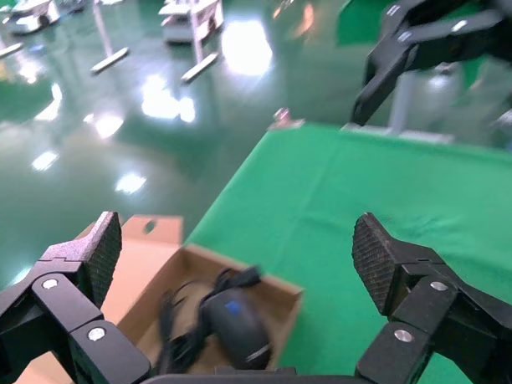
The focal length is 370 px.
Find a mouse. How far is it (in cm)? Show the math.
Location: (232, 317)
Edge pixels: (220, 343), (261, 319)
Size in pixels = sqrt((261 - 220)^2 + (343 - 319)^2) = 48 px
True size: about 5.3 cm
Depth = focal length * true size / size in pixels = 370 * 5.3 / 48 = 40.9 cm
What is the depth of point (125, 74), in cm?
290.3
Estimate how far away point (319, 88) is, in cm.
238.1
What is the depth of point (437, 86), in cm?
218.8
